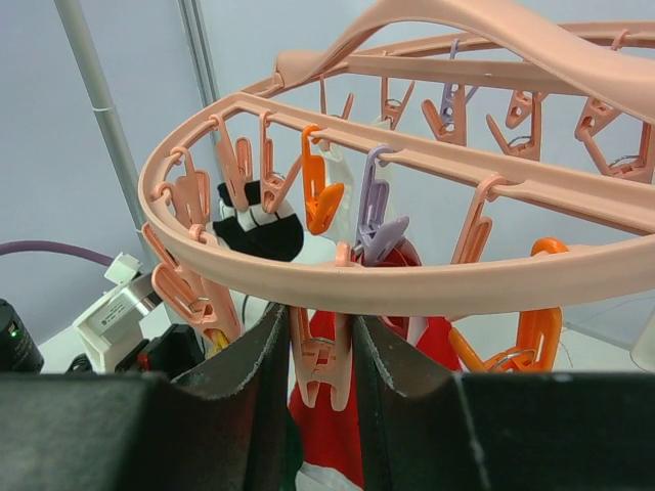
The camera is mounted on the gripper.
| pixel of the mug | No mug visible |
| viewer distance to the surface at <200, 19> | 32 in |
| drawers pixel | Not visible |
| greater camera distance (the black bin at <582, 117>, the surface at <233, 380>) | Black bin not visible |
